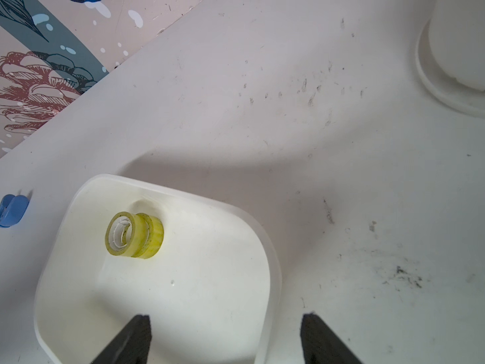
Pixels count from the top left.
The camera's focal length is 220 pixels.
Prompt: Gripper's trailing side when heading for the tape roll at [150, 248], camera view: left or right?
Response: right

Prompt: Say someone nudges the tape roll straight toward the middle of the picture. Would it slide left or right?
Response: right

